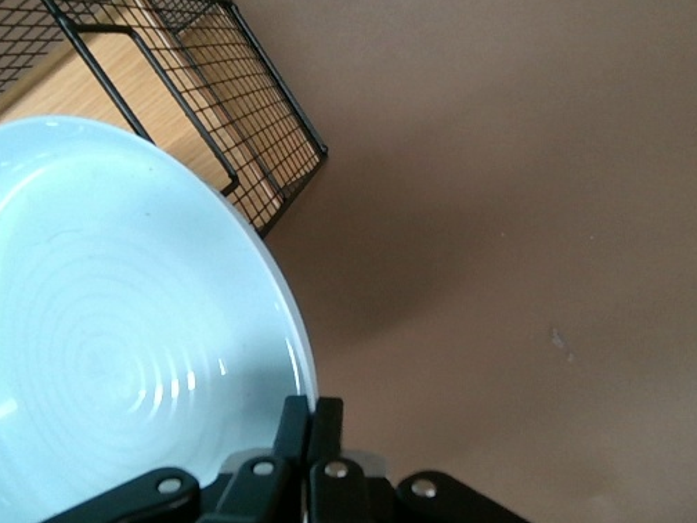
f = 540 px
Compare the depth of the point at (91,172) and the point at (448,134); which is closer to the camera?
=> Comparing how far the point at (91,172) and the point at (448,134) are from the camera, the nearer is the point at (91,172).
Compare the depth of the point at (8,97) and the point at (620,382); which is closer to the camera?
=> Comparing how far the point at (8,97) and the point at (620,382) are from the camera, the nearer is the point at (8,97).
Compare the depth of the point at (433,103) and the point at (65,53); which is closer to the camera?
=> Comparing how far the point at (433,103) and the point at (65,53) are from the camera, the nearer is the point at (65,53).
